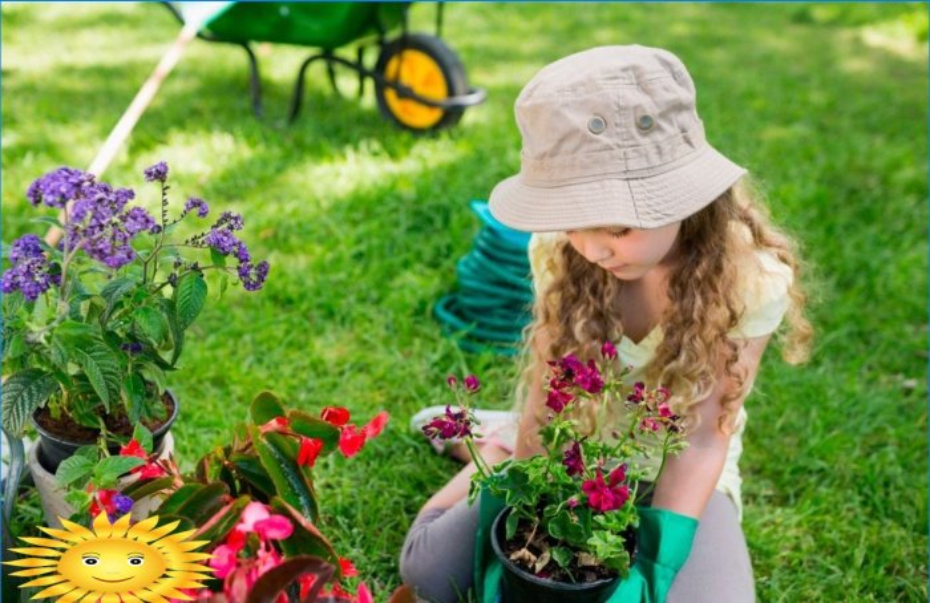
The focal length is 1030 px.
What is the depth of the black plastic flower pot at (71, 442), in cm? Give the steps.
Edges: (37, 440), (175, 420)
True size ≈ 23.4 cm
Size in pixels = √((175 - 37)² + (440 - 420)²) = 139 px
Depth = focal length × true size / size in pixels = 1030 × 23.4 / 139 = 173.4 cm
